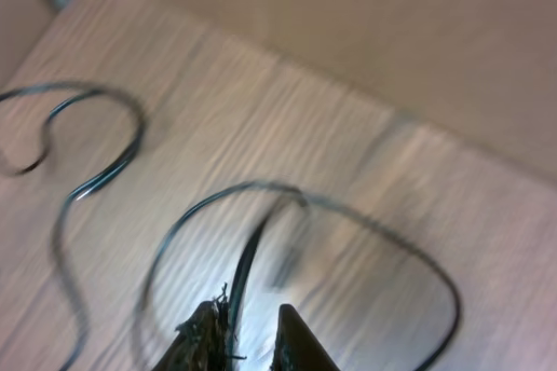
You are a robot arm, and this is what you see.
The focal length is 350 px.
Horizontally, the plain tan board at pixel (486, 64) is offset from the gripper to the right.
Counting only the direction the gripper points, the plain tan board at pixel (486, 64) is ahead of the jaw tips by 166 mm.
